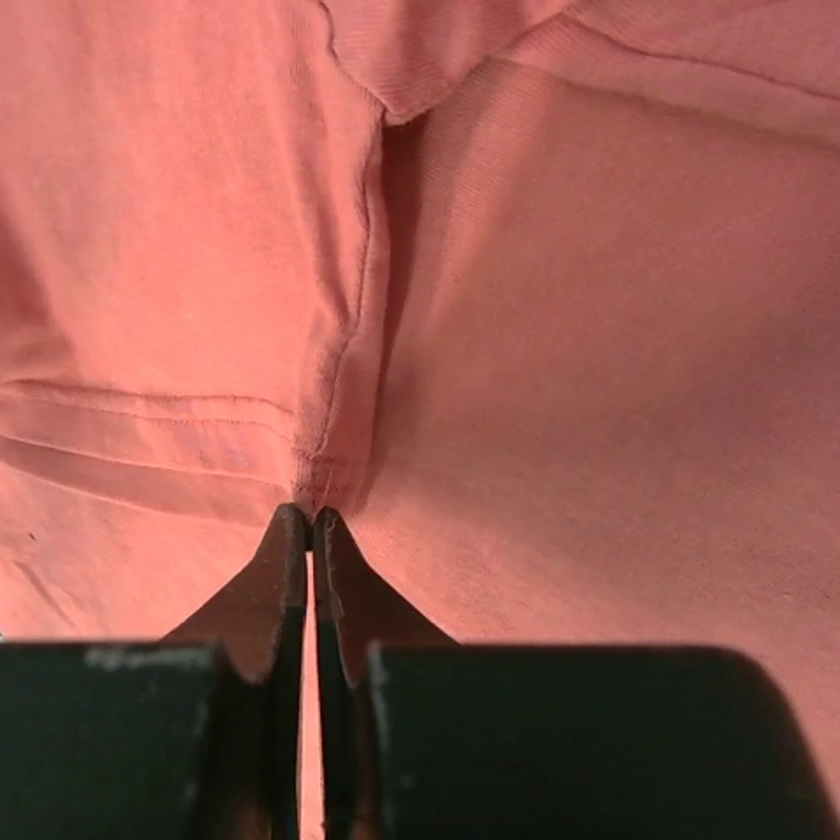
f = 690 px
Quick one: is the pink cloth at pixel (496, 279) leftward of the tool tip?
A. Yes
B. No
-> B. No
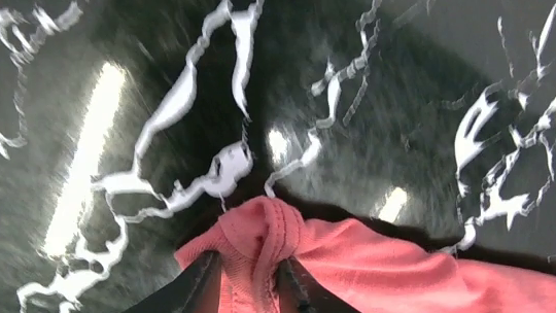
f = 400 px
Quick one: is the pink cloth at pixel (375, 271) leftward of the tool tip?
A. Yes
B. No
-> B. No
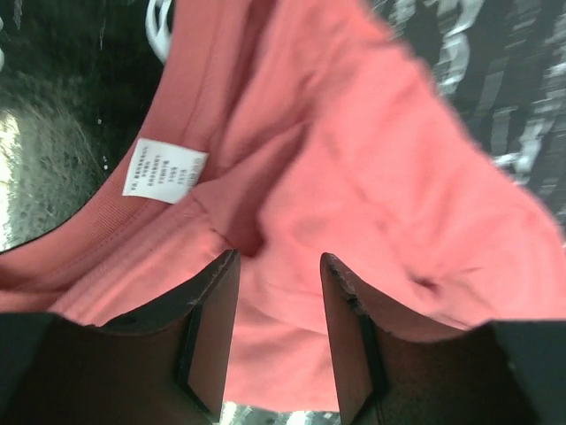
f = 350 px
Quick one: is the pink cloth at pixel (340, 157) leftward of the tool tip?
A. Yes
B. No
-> B. No
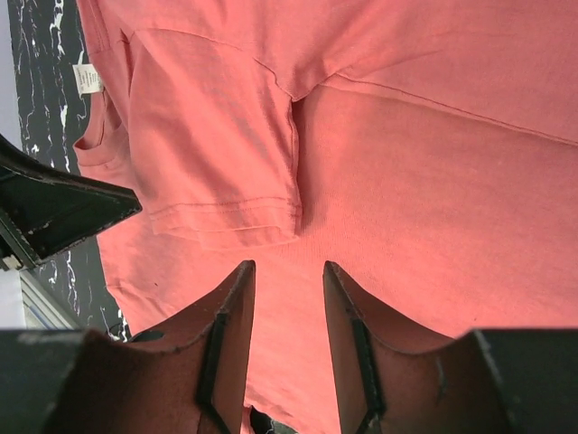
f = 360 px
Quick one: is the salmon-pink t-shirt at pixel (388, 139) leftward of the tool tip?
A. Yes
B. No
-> B. No
